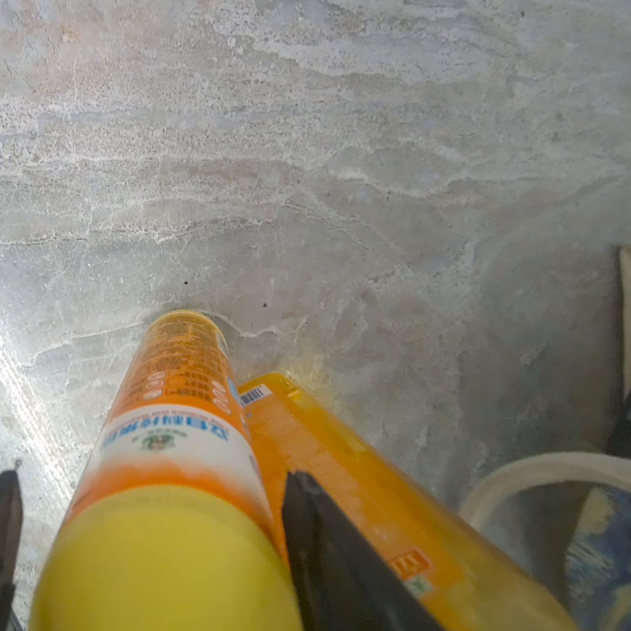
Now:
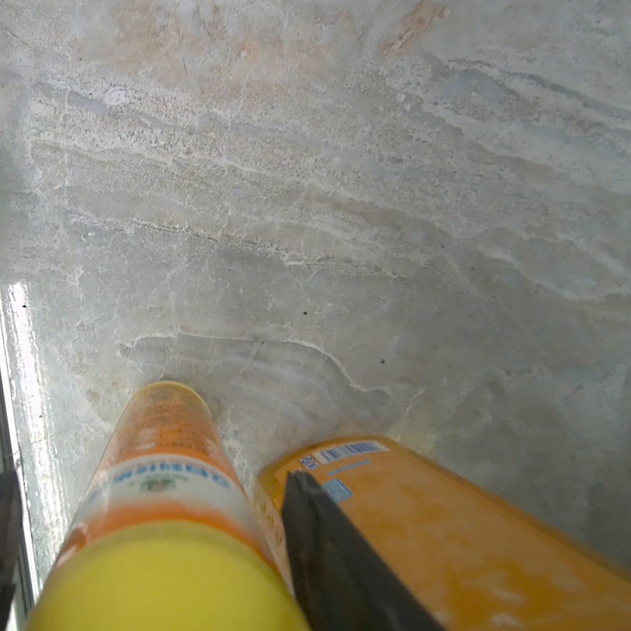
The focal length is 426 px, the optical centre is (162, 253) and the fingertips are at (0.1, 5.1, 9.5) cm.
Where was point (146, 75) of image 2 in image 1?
out of view
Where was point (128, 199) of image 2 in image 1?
out of view
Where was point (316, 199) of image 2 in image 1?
[172, 169]
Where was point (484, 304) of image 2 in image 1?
[344, 224]
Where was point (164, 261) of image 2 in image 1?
[41, 275]
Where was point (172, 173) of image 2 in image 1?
[25, 184]
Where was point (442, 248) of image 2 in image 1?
[297, 183]
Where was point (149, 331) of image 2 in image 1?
[44, 346]
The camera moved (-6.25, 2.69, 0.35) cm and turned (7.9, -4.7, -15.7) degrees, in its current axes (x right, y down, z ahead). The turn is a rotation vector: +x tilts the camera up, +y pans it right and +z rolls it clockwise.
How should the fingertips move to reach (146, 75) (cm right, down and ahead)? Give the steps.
Same point in image 1: out of view, so can't triangulate
Depth ≈ 28.9 cm
Right of the camera ≈ -1.1 cm
Down from the camera ≈ -11.3 cm
Offset = (right, down, depth) - fingertips = (-1.1, -11.3, 28.9) - (0.1, 5.1, 9.5) = (-1.2, -16.4, 19.4) cm
Would the fingertips close on that exact spot? no
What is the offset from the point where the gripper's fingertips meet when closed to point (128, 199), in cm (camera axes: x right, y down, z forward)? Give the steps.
Same point in image 1: out of view, so can't triangulate
Depth ≈ 27.9 cm
Right of the camera ≈ -2.2 cm
Down from the camera ≈ -3.3 cm
Offset = (right, down, depth) - fingertips = (-2.2, -3.3, 27.9) - (0.1, 5.1, 9.5) = (-2.3, -8.4, 18.4) cm
Would the fingertips close on that exact spot? no
